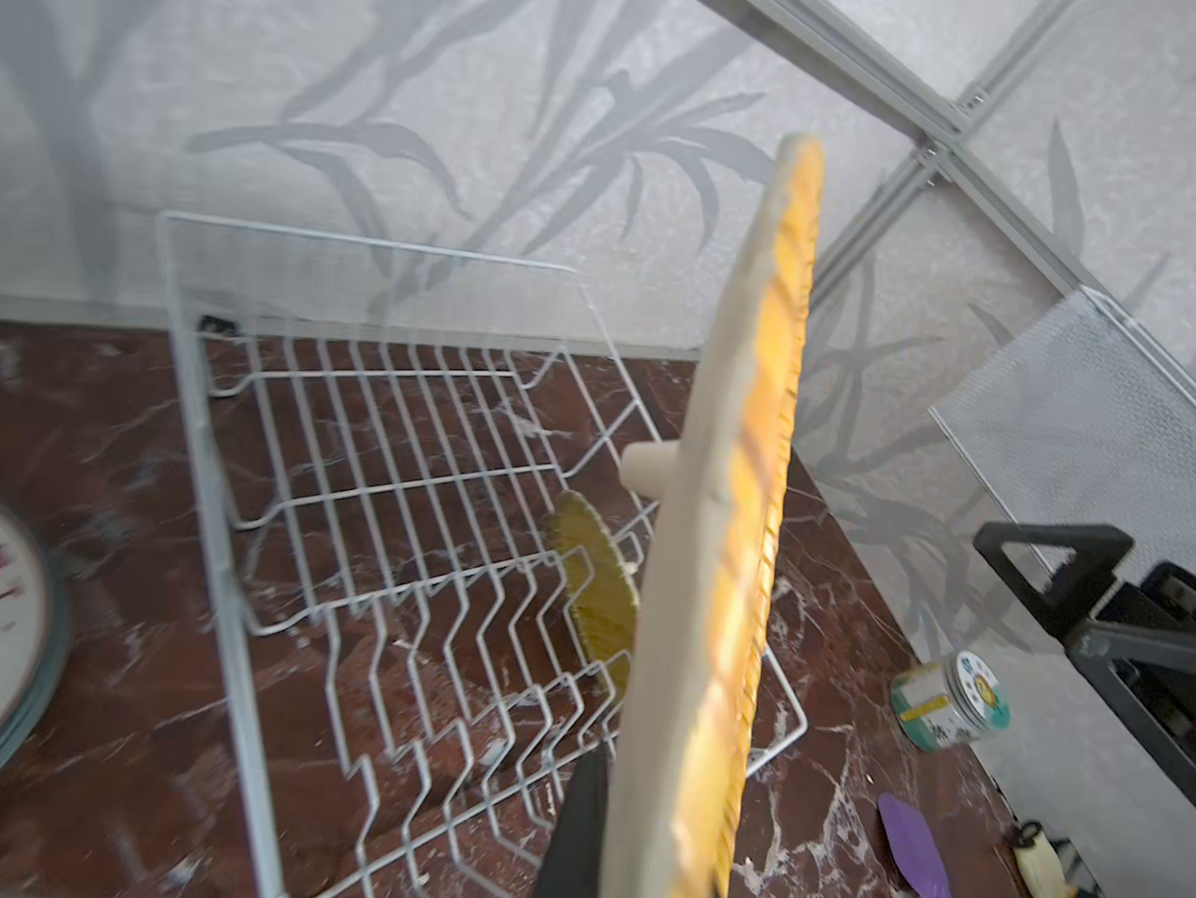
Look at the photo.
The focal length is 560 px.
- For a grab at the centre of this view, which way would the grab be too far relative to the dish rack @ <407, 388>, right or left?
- Right.
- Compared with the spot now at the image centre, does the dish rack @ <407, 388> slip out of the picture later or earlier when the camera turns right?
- Earlier.
